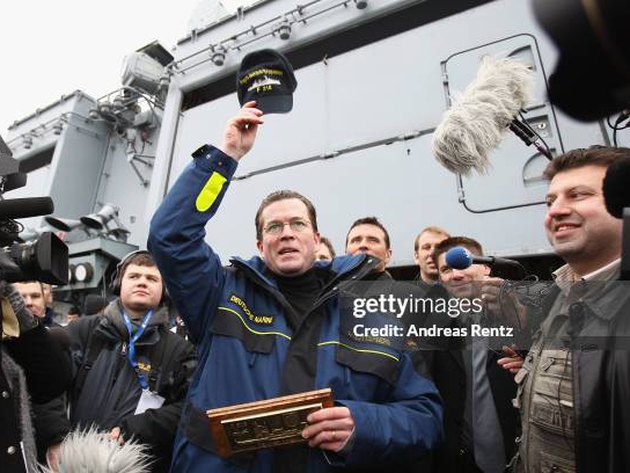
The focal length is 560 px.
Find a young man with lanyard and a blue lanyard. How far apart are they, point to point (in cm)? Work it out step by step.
Young man with lanyard: at (130, 362), depth ≈ 203.9 cm
Blue lanyard: at (133, 344), depth ≈ 206.2 cm
Difference in the image plane ≈ 5.9 cm
Depth difference = 206.2 − 203.9 = 2.3 cm
Distance = √(difference in the image plane² + depth difference²) = √(5.9² + 2.3²) = 6.3 cm
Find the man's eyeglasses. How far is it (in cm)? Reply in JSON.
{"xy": [281, 225], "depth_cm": 181.4}
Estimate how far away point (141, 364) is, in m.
2.042
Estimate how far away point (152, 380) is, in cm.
201.6
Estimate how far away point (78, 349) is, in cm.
212.3
